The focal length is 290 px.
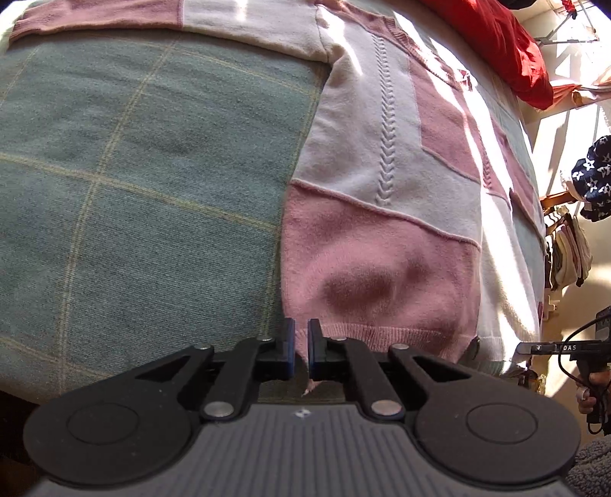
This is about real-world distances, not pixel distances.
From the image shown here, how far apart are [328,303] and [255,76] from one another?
0.742 ft

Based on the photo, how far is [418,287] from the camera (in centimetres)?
29.1

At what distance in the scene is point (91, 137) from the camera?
0.168m

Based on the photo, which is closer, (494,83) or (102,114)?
(102,114)

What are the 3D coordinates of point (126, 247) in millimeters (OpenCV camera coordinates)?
(-128, -7, 180)

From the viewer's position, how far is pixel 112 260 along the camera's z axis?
174 mm

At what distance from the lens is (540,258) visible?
548mm

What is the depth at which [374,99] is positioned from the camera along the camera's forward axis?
29.5 cm

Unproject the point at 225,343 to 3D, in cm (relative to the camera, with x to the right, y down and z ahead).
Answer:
(-5.9, 6.6, 20.7)

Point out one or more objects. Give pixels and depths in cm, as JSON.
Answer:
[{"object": "bedspread", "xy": [145, 184], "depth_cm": 18.9}]

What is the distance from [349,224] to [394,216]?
0.060 metres

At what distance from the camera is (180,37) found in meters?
0.204

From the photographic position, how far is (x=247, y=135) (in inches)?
9.05

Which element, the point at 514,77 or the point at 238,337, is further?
the point at 514,77

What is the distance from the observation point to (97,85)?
16.9 centimetres

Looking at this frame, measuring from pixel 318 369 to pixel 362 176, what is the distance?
21.9cm

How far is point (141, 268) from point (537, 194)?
35.78 inches

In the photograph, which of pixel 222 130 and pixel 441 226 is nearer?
pixel 222 130
